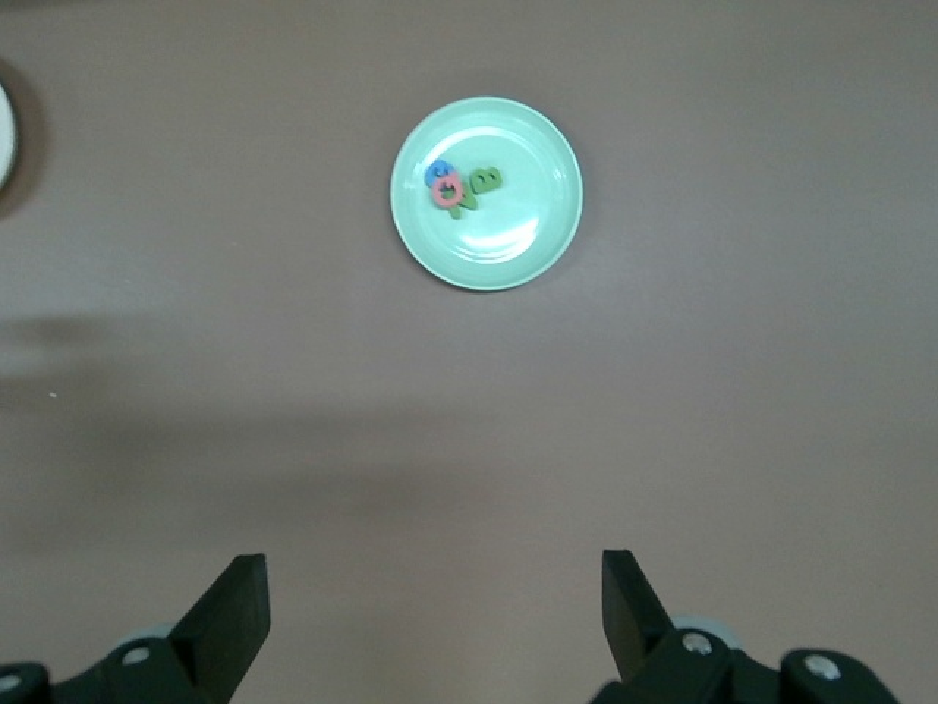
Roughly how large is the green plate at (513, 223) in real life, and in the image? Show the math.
Actual size: about 20.0 cm
Opposite edges: (418, 125), (555, 262)
Size in pixels = sqrt((555 - 418)^2 + (262 - 125)^2) = 194 px
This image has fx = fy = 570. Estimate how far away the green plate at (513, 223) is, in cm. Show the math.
Distance = focal length * actual size / size in pixels = 570 * 20.0 / 194 = 58.8 cm
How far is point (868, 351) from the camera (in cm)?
61.5
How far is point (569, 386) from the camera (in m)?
0.618
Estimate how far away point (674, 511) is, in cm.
62.4
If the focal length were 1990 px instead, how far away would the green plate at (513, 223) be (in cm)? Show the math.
Distance = focal length * actual size / size in pixels = 1990 * 20.0 / 194 = 205.2 cm
